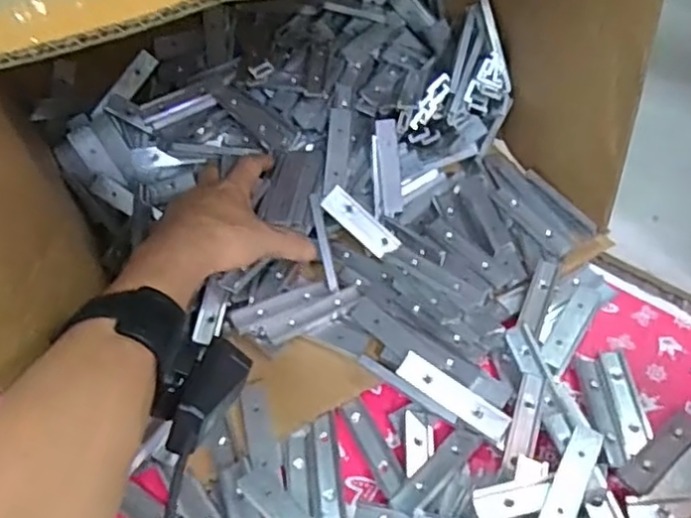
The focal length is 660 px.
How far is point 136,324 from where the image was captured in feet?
1.165

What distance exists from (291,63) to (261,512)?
1.261 feet

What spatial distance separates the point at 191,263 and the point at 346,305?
0.445 feet

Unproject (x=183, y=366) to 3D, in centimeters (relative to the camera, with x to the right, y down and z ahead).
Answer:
(-9.2, 6.1, 37.7)

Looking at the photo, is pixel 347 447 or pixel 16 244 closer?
pixel 16 244

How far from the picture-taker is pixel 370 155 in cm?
55.6

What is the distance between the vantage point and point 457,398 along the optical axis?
44.2 centimetres

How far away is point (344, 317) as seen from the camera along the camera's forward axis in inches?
19.67

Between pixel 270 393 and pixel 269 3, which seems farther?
pixel 269 3

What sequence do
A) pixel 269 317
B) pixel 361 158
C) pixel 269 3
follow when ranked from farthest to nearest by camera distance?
pixel 269 3 > pixel 361 158 > pixel 269 317

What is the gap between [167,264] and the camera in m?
0.402

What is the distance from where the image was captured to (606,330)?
0.488m

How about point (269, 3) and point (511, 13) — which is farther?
point (269, 3)

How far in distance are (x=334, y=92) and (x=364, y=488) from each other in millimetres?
320

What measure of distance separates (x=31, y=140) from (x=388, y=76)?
1.022 ft

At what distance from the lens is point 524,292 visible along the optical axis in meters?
0.497

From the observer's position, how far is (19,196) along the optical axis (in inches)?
13.54

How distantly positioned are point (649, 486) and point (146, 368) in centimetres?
29.9

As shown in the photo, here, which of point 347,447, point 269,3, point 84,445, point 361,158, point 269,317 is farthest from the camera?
point 269,3

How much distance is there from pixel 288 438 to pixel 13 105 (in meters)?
0.320

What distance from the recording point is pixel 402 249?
0.523 metres

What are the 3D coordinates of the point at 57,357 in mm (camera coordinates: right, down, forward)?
(-137, 47, 319)

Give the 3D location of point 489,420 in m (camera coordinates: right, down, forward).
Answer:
(0.095, 0.106, 0.436)
